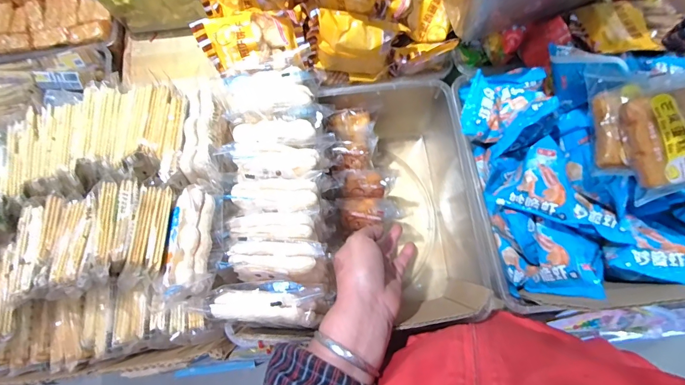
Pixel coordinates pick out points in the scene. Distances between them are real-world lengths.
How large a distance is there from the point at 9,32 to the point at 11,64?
0.219 feet

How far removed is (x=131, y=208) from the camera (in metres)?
0.371

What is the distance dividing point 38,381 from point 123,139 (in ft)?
0.873

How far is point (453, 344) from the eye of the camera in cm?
33.0

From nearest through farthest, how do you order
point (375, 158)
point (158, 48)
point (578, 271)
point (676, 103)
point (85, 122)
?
point (676, 103), point (578, 271), point (85, 122), point (375, 158), point (158, 48)

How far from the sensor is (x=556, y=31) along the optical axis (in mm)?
430

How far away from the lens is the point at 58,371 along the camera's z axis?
40.4cm

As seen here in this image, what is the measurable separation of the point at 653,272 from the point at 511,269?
0.403 feet

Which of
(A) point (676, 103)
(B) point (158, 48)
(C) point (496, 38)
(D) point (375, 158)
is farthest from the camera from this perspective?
(B) point (158, 48)

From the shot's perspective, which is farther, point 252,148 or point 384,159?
point 384,159

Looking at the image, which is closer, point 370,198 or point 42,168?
point 42,168

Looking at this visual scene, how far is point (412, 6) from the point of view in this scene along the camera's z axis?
0.450 meters

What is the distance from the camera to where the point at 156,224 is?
1.221 ft

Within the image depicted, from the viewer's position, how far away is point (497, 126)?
17.43 inches

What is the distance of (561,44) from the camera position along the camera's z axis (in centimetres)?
43.0

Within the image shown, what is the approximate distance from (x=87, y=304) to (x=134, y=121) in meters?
0.207

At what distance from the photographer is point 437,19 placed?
46.9 cm

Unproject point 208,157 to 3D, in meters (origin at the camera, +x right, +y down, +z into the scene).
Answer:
(-0.133, -0.035, 0.378)

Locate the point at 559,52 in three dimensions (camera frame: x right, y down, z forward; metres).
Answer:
(0.236, -0.152, 0.414)

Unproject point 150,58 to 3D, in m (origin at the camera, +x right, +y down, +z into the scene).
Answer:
(-0.395, -0.276, 0.778)

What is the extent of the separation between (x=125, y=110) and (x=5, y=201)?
0.144 meters

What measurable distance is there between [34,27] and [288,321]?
806mm

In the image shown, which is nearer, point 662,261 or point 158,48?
point 662,261
